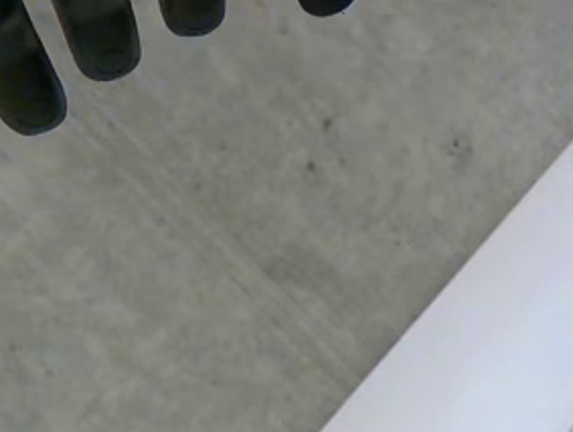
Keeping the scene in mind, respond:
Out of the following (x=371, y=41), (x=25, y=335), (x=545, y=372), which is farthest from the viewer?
(x=371, y=41)

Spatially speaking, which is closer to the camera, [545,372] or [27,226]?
[545,372]

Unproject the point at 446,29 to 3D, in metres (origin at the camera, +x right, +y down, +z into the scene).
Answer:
(0.141, -0.162, 0.712)

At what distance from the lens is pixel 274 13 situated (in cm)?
66.9

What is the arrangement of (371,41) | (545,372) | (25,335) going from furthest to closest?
1. (371,41)
2. (25,335)
3. (545,372)

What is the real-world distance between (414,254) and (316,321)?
104 mm

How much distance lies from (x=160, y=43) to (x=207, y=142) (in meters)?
0.08

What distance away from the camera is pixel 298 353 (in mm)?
629

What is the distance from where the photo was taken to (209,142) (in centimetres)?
63.6

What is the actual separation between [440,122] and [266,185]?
0.17 metres

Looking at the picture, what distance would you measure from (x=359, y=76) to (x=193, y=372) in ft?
0.92

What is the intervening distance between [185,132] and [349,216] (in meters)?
0.15

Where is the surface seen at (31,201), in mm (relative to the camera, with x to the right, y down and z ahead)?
(-183, -9, 592)

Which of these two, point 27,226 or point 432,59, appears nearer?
point 27,226

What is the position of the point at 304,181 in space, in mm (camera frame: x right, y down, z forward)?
(16, -27, 653)

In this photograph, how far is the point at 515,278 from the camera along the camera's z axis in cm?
55.0

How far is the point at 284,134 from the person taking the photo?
0.66 meters

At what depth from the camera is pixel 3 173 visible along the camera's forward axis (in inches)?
23.25

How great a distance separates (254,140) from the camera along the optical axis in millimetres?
647

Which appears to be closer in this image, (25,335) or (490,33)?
(25,335)

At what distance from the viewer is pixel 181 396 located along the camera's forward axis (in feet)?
1.96

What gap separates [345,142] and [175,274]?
17.9 cm

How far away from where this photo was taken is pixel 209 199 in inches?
24.77
